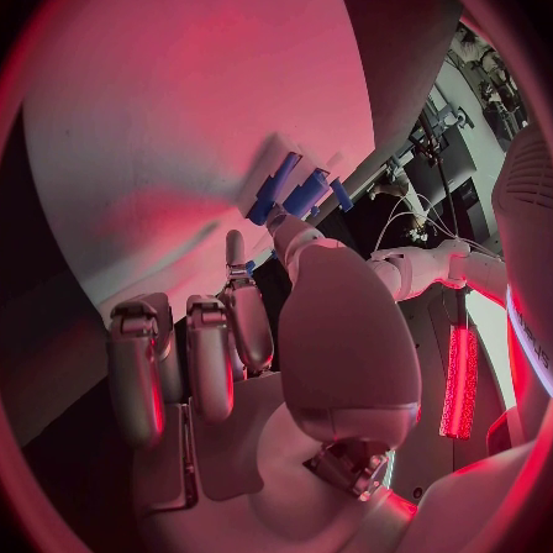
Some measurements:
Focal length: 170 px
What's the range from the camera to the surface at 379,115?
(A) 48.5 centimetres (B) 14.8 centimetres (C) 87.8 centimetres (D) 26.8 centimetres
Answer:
B
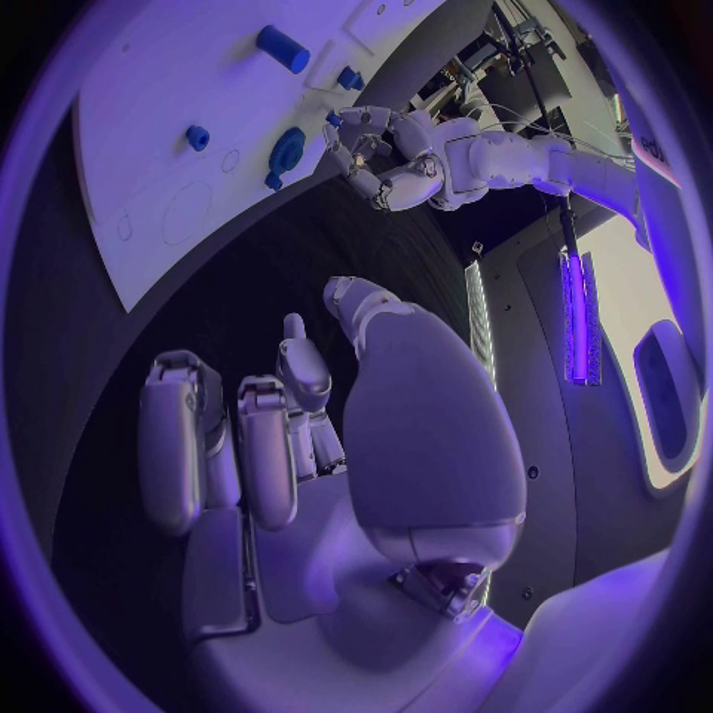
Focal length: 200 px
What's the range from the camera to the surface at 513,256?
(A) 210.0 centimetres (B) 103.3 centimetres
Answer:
A
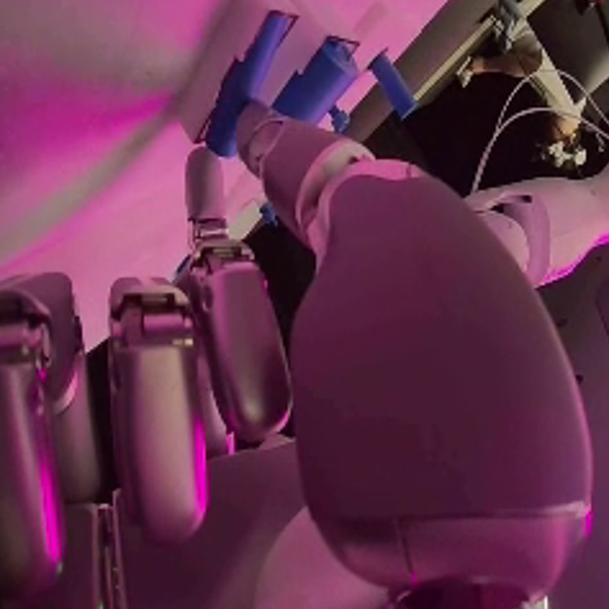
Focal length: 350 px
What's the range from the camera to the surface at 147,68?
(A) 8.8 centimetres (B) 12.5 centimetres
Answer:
A
